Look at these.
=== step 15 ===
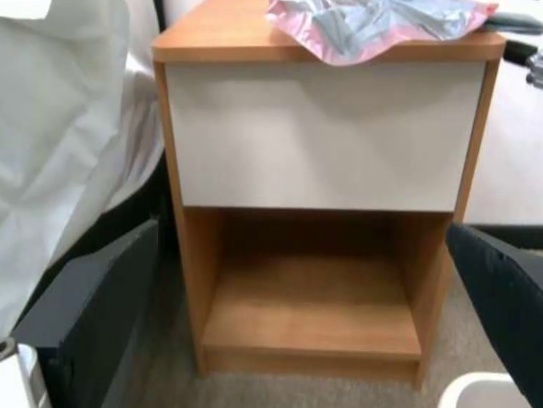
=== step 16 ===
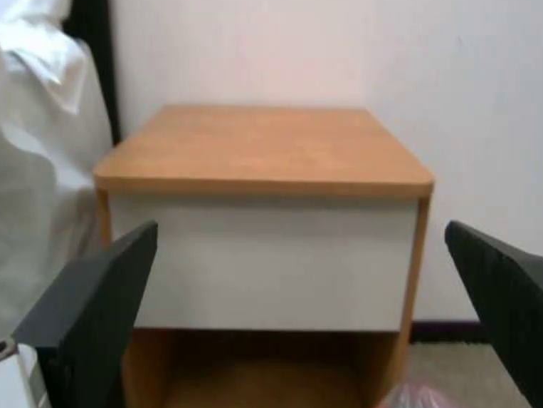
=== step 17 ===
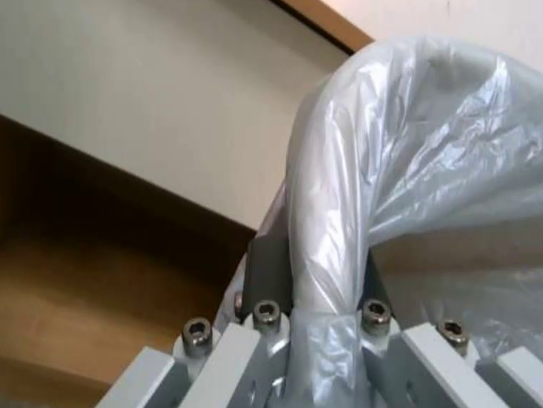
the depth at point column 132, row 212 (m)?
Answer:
roughly 0.594 metres
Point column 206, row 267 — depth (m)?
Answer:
roughly 0.604 metres
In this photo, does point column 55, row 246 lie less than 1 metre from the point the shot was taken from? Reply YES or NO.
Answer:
YES
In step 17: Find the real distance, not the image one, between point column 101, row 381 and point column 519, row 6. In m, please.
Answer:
roughly 0.802 metres
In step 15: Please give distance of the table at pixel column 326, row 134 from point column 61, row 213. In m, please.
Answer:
roughly 0.285 metres
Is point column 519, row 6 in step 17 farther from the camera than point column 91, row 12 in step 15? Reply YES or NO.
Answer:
YES
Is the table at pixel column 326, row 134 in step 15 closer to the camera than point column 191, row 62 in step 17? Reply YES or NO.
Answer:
NO
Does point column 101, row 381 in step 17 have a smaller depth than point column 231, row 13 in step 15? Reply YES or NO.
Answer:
YES
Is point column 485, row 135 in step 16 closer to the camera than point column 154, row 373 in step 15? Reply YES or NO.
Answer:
NO
